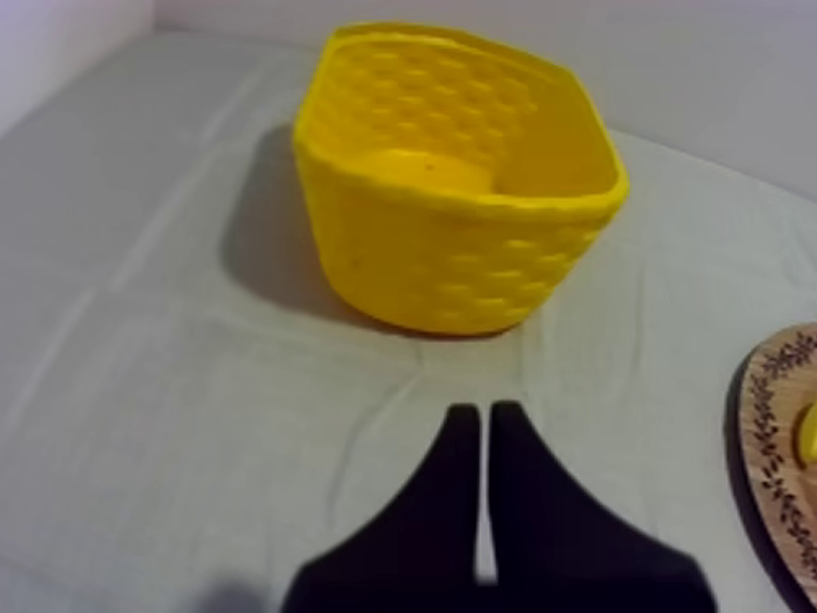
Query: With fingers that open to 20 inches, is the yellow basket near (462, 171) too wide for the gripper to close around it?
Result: No
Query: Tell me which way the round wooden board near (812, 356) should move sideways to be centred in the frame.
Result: Left
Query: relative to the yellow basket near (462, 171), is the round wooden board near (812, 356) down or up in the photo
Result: Down
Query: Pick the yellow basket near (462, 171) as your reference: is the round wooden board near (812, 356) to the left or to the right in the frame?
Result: Right
